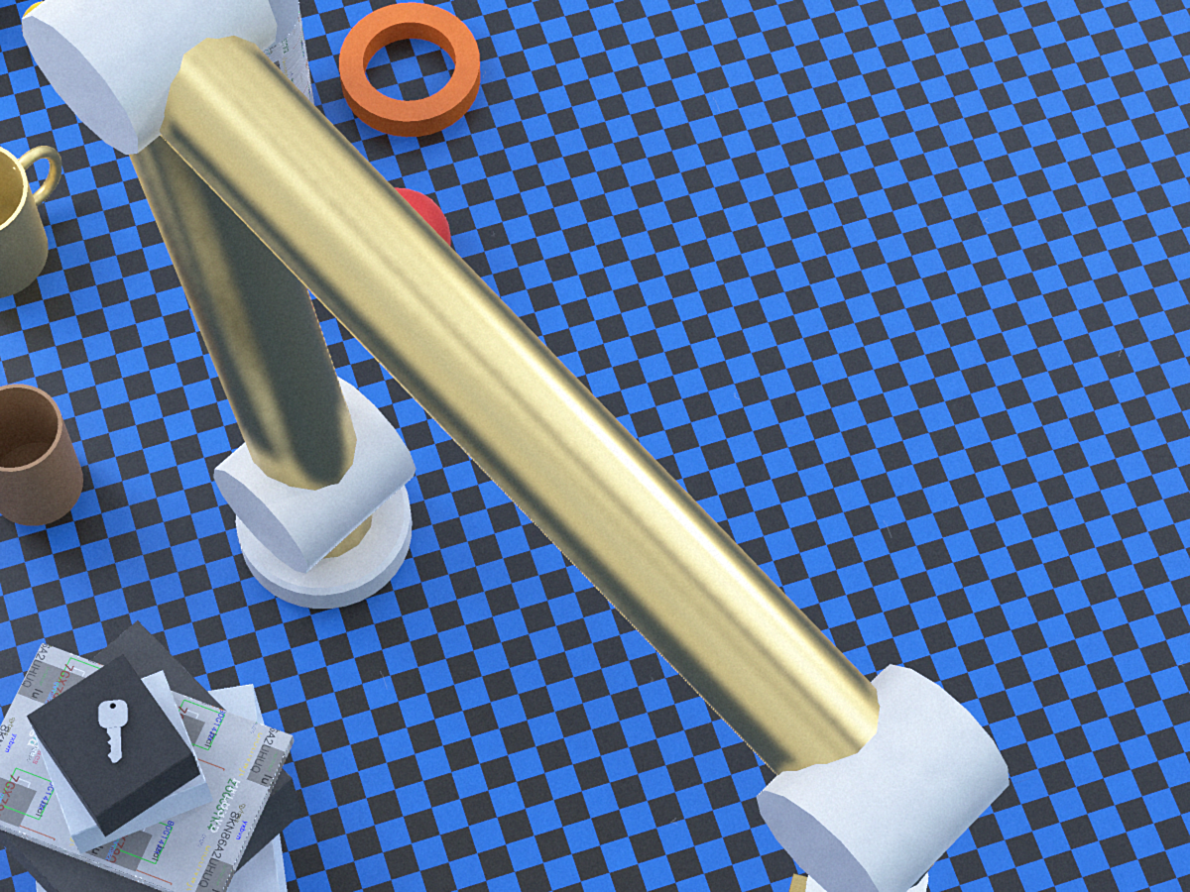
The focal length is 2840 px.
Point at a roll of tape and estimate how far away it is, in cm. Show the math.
Position in the image: (403, 28)
Edge pixels: (339, 69), (479, 69)
Apparent size = 479 − 339 = 140 px
True size ≈ 11.4 cm
Depth = focal length × true size ÷ apparent size = 2840 × 11.4 ÷ 140 = 231.3 cm
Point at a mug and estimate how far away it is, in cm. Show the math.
Position in the image: (23, 218)
Edge pixels: (31, 150), (31, 282)
Apparent size = 282 − 150 = 132 px
True size ≈ 10.8 cm
Depth = focal length × true size ÷ apparent size = 2840 × 10.8 ÷ 132 = 232.4 cm
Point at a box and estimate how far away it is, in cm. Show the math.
Position in the image: (88, 748)
Edge pixels: (74, 684), (154, 803)
Apparent size = √((154 − 74)² + (803 − 684)²) = 143 px
True size ≈ 9.2 cm
Depth = focal length × true size ÷ apparent size = 2840 × 9.2 ÷ 143 = 182.7 cm
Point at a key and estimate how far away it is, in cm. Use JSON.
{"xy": [114, 724], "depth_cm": 180.3}
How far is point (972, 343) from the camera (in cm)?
222.8
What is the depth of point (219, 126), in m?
1.605
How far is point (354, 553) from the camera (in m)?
2.109
